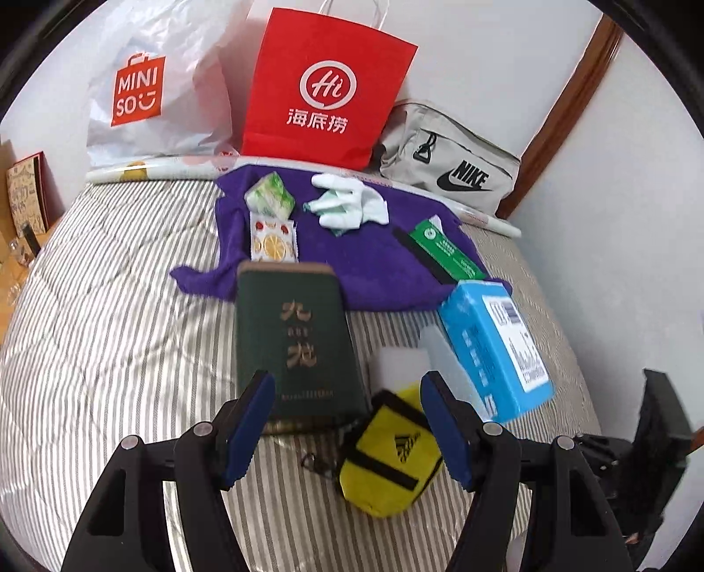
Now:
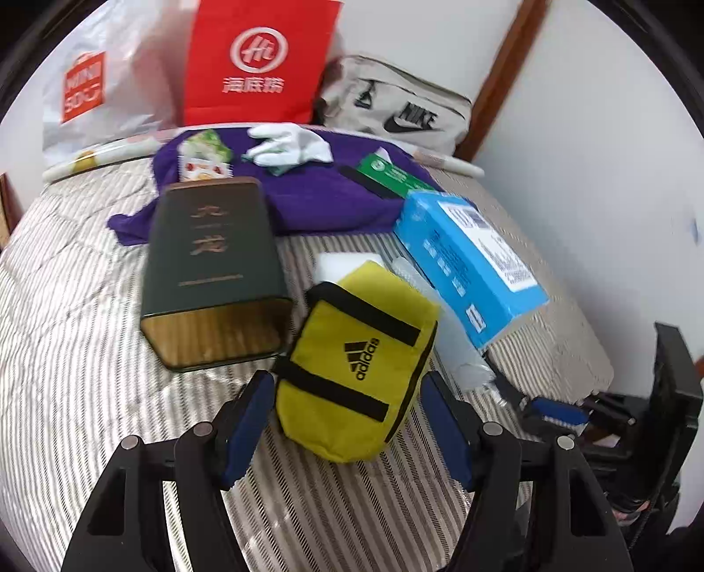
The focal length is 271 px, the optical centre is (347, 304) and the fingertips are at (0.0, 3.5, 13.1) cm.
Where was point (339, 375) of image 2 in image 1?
[388, 458]
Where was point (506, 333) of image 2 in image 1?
[512, 421]
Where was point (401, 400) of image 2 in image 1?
[427, 476]
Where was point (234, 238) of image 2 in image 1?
[321, 349]
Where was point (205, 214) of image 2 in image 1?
[292, 313]
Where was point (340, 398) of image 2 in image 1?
[386, 474]
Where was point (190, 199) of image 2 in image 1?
[272, 285]
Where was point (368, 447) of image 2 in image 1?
[400, 506]
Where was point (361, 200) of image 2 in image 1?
[417, 287]
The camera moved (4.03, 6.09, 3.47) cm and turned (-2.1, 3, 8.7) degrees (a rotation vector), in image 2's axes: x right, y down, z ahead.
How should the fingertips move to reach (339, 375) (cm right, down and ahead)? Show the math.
Match in image 1: (388, 458)
Lens distortion: too large to triangulate
Depth ≈ 14.0 cm
Right of the camera = (x − centre x) × depth ÷ focal length = (339 − 347) × 14.0 ÷ 271 = -0.4 cm
Down from the camera = (y − centre y) × depth ÷ focal length = (375 − 304) × 14.0 ÷ 271 = 3.7 cm
Offset = (right, down, depth) − fingertips = (-0.4, 3.7, 14.0) − (0.0, 3.5, 13.1) = (-0.4, 0.2, 0.9) cm
Is that point where the fingertips would close? maybe
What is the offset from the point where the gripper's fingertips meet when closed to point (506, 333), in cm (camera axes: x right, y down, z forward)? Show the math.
Match in image 1: (512, 421)
Lens distortion: too large to triangulate
Depth ≈ 21.9 cm
Right of the camera ≈ 14.7 cm
Down from the camera ≈ 2.7 cm
Offset = (right, down, depth) − fingertips = (14.7, 2.7, 21.9) − (0.0, 3.5, 13.1) = (14.7, -0.8, 8.8) cm
Is that point where the fingertips would close? no
